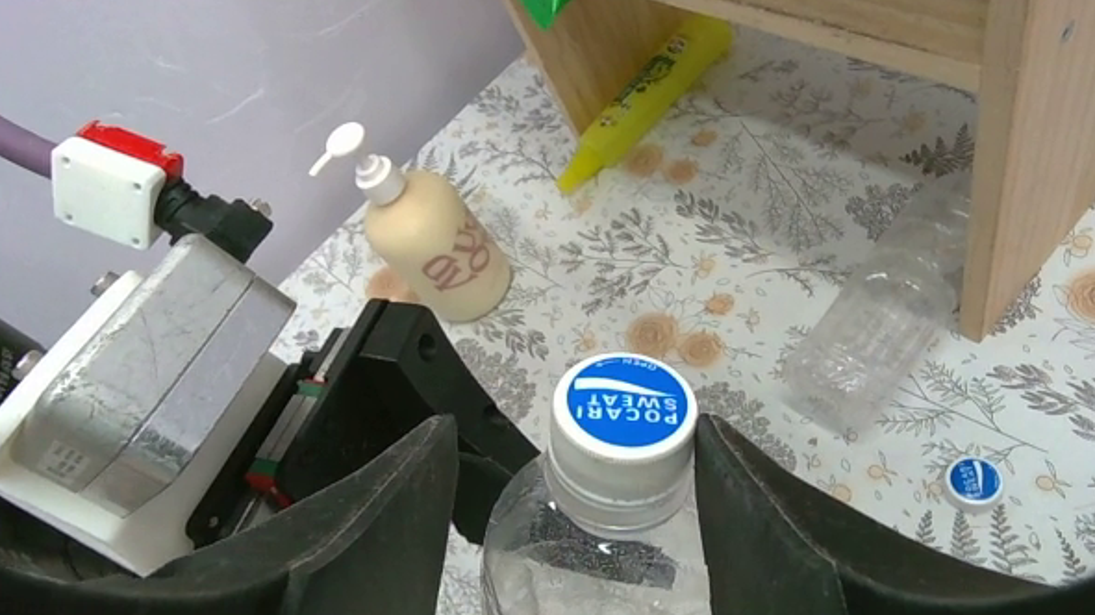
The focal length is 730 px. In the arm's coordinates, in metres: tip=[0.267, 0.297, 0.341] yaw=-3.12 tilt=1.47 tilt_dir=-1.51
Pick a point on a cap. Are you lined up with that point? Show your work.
Cap: at (623, 406)
Where the gripper would land if lowered straight down: (573, 433)
Offset right in the image ~ 0.012 m
Offset up in the image ~ 0.002 m
Image right, in the arm's axes = (cos(yaw), sin(yaw)) = (cos(-3.12), sin(-3.12)) = (-1.000, -0.022)
Image up, in the arm's axes = (-sin(yaw), cos(yaw)) = (0.022, -1.000)
Move = offset right * image right + offset up * image up = 0.012 * (-1.000, -0.022) + 0.002 * (0.022, -1.000) = (-0.012, -0.002) m
Goal = tip + move = (0.267, 0.297) + (-0.012, -0.002) = (0.255, 0.295) m
Length of the move = sqrt((-0.012)**2 + (-0.002)**2) = 0.012 m
Lined up (within 0.02 m)? 0.012 < 0.02, so yes
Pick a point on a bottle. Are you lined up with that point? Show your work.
Bottle: at (593, 577)
Where the gripper would land if lowered straight down: (573, 433)
Offset right in the image ~ -0.006 m, ignoring height (the point only appears right of the landing spot because of the viewpoint)
Offset up in the image ~ -0.021 m
Image right, in the arm's axes = (cos(yaw), sin(yaw)) = (cos(-3.12), sin(-3.12)) = (-1.000, -0.022)
Image up, in the arm's axes = (-sin(yaw), cos(yaw)) = (0.022, -1.000)
Move = offset right * image right + offset up * image up = -0.006 * (-1.000, -0.022) + (-0.021) * (0.022, -1.000) = (0.006, 0.021) m
Goal = tip + move = (0.267, 0.297) + (0.006, 0.021) = (0.273, 0.318) m
Length of the move = sqrt(0.006**2 + 0.021**2) = 0.022 m
Lined up (within 0.02 m)? 0.022 >= 0.02, so no
